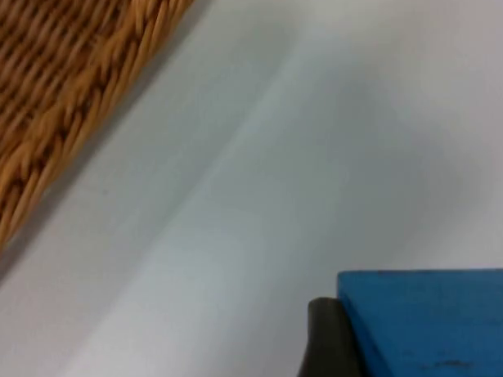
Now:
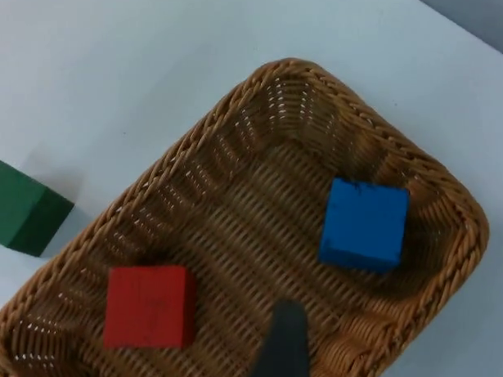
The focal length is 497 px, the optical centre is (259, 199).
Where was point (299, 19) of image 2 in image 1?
out of view
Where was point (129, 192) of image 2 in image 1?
out of view
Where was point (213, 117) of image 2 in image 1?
out of view
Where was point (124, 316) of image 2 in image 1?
out of view
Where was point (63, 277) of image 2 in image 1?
out of view
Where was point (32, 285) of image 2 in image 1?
out of view
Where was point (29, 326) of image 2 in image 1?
out of view
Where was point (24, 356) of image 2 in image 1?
out of view
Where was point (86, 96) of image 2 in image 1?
out of view
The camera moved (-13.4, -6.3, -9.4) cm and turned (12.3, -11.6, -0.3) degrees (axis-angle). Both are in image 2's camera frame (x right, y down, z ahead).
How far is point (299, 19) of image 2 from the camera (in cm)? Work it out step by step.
Match in image 1: out of view, so can't triangulate
Depth ≈ 43.5 cm
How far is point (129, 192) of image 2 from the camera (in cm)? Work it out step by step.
Match in image 1: out of view, so can't triangulate
Depth ≈ 33.5 cm
